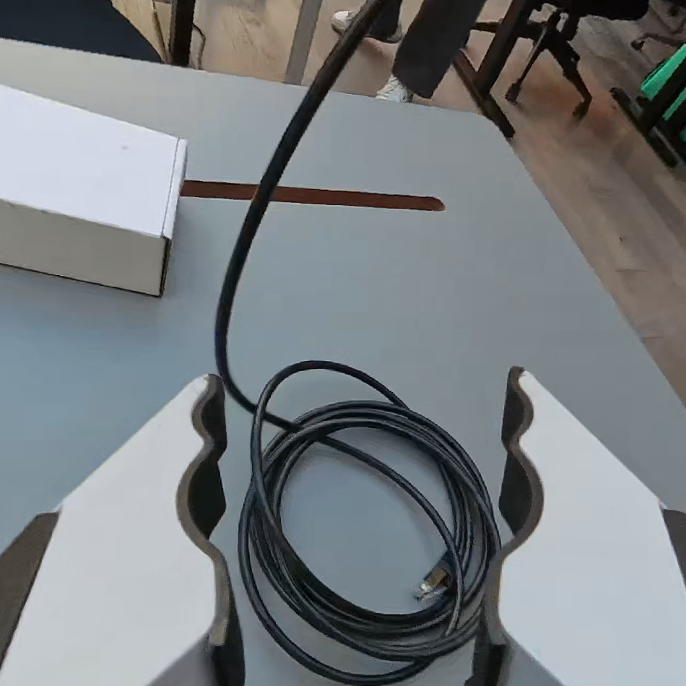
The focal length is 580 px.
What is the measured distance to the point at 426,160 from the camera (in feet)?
2.141

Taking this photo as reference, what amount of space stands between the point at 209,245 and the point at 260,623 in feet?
0.932

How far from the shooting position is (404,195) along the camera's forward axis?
0.598 m

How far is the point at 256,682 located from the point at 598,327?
1.483ft

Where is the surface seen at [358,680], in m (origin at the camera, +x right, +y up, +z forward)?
(0.008, -0.175, 0.276)

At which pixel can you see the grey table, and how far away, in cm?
(425, 305), 50.4 cm

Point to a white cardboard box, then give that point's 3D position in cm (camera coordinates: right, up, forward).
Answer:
(27, 177), at (-18.7, 9.4, 37.5)

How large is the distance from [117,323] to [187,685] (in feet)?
1.168

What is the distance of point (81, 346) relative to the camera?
374 mm

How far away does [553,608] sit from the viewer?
6.9 centimetres

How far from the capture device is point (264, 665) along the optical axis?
28.3 centimetres

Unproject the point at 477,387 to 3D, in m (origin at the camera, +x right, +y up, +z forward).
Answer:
(0.109, -0.039, 0.463)

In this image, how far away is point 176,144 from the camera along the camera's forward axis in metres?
0.443

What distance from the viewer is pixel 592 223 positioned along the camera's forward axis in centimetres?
227.4

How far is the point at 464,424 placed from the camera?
0.433 meters
